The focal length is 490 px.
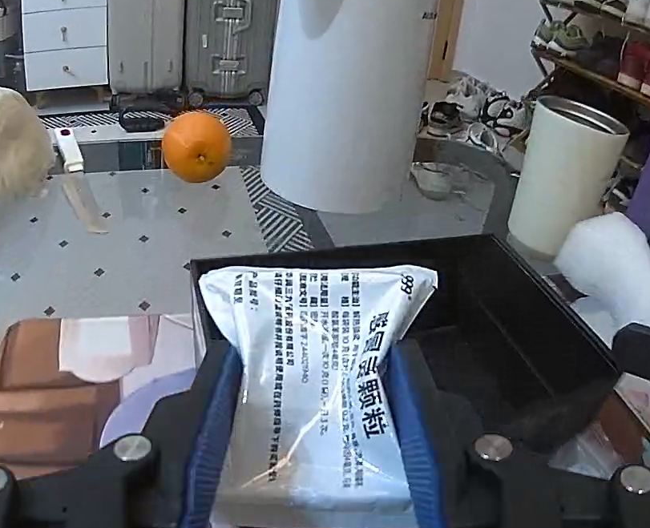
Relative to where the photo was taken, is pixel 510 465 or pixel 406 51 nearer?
pixel 510 465

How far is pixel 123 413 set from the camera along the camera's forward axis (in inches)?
9.07

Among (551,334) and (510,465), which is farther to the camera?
(551,334)

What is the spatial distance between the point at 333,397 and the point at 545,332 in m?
0.165

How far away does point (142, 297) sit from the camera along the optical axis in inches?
12.04

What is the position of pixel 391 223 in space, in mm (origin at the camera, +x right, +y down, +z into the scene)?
(58, -35, 428)

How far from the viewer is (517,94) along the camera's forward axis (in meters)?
2.128

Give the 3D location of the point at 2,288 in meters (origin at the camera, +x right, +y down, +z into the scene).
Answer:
(-0.221, 0.021, 0.286)

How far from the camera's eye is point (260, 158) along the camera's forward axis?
0.502m

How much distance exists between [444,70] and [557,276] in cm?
249.8

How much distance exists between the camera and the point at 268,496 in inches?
4.17

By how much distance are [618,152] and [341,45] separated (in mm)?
237

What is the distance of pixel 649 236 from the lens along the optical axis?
1267 mm

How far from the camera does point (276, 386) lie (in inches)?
4.77

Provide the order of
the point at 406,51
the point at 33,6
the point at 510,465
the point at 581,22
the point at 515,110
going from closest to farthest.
the point at 510,465 < the point at 406,51 < the point at 33,6 < the point at 581,22 < the point at 515,110

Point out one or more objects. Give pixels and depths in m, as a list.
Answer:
- white printed medicine packet (319, 384): 0.122 m
- cream tumbler (563, 175): 0.354 m
- white kettle (351, 79): 0.367 m
- black box (511, 328): 0.265 m

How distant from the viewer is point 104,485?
66 millimetres

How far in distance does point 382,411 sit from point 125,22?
1.860 m
